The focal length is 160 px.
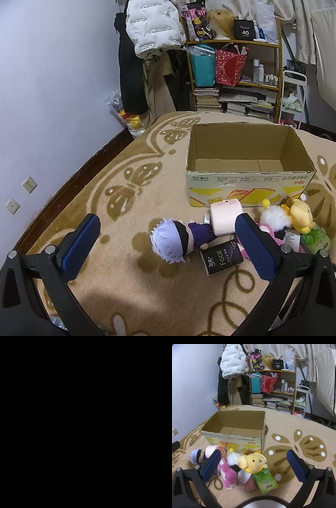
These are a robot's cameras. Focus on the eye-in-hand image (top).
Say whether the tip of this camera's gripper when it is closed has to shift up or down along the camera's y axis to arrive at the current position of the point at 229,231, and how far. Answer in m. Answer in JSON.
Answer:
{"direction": "down", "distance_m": 0.063}

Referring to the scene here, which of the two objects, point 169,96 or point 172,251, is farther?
point 169,96

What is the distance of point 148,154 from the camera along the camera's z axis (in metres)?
0.50

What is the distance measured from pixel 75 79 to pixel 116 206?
1028mm

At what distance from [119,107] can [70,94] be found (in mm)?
409

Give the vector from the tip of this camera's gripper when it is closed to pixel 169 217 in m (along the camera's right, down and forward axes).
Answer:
(0.003, 0.066, 0.187)

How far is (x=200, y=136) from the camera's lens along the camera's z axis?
358 mm

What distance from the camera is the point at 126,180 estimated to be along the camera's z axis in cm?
42.7

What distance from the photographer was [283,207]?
0.23m

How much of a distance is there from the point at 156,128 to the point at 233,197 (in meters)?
0.45

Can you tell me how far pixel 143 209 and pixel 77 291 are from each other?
241 millimetres

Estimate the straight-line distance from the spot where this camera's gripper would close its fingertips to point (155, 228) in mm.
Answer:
145

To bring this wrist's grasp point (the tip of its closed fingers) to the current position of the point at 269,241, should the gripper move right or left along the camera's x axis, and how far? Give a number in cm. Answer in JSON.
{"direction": "right", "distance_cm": 5.3}

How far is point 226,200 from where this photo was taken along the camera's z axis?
257 mm

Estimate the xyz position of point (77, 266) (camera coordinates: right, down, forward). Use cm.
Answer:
(-4.9, 5.4, 6.4)

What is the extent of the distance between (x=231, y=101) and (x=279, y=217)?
1105mm

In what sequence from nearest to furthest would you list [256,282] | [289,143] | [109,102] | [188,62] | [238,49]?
[256,282], [289,143], [238,49], [188,62], [109,102]

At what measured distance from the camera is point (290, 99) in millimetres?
822

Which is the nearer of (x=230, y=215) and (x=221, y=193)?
(x=230, y=215)

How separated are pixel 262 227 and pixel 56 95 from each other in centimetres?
121.5

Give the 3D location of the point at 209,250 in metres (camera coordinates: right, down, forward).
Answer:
(0.068, 0.137, 0.232)

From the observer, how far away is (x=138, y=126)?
4.141ft

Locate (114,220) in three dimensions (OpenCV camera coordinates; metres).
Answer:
(-0.121, 0.119, 0.334)

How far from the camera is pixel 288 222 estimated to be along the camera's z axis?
0.20 m

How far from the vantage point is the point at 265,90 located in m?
0.94

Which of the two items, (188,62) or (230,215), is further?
(188,62)

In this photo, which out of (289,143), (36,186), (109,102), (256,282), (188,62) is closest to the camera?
(256,282)
